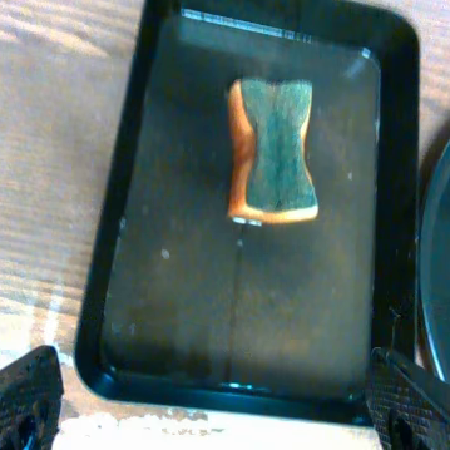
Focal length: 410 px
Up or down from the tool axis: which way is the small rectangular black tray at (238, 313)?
down
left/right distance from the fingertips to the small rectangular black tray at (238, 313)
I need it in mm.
15 mm to the right
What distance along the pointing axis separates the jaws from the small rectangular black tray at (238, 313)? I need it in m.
0.135 m
